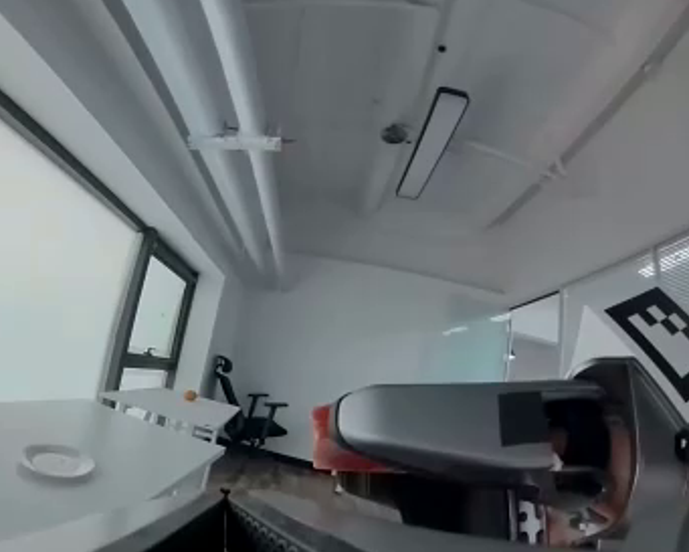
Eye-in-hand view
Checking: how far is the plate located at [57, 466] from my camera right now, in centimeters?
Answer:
31.5 cm or so.
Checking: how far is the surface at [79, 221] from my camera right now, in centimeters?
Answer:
113.8 cm or so.
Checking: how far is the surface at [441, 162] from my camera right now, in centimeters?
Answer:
330.1 cm or so.
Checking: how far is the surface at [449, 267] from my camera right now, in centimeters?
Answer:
404.5 cm or so.
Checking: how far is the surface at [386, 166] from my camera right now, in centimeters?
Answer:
324.4 cm or so.
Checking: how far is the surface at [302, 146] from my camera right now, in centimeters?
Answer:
318.2 cm or so.
